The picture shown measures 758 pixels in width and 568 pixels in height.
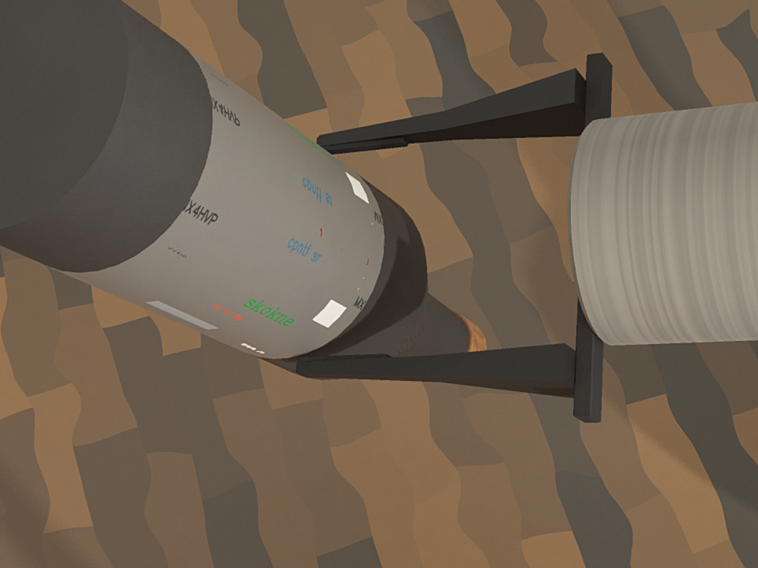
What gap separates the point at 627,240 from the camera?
420 mm

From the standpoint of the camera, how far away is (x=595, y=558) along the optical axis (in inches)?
27.32

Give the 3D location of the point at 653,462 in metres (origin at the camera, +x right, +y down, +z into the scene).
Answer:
(0.138, 0.090, 0.719)

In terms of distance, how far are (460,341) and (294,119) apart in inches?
10.32

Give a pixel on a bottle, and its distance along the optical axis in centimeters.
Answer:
(199, 196), 40.1 centimeters

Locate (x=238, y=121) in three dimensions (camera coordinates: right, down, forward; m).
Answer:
(-0.041, -0.047, 0.417)

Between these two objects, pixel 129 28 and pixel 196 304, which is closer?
pixel 129 28

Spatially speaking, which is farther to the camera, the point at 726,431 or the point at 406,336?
the point at 726,431

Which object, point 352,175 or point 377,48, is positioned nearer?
point 352,175

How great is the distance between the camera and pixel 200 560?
69.4 centimetres

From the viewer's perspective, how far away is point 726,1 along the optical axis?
87.3 centimetres

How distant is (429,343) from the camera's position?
58.8cm

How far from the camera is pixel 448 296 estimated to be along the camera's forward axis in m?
0.768

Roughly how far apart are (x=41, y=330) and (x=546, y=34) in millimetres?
345

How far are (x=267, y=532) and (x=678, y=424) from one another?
21.6cm

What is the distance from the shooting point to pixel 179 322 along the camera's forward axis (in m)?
0.463

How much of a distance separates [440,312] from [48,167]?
0.823 feet

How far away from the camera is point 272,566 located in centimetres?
69.2
